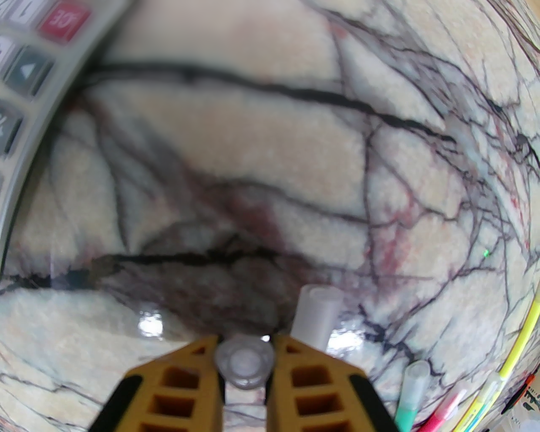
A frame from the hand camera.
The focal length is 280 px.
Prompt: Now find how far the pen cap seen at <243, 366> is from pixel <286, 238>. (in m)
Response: About 0.045m

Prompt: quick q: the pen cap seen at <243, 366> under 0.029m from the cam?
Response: No

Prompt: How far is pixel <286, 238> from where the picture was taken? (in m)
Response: About 0.092m

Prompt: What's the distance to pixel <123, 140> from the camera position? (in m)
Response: About 0.082m

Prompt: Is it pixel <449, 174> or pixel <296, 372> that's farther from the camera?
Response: Pixel <449, 174>

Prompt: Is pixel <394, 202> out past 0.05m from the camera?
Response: Yes

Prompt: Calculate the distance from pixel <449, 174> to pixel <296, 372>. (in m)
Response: About 0.099m

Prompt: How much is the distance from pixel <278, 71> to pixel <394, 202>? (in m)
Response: About 0.063m

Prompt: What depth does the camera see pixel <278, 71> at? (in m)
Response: About 0.082m

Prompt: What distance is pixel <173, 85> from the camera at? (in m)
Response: About 0.080m

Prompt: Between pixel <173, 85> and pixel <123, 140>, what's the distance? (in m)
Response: About 0.023m

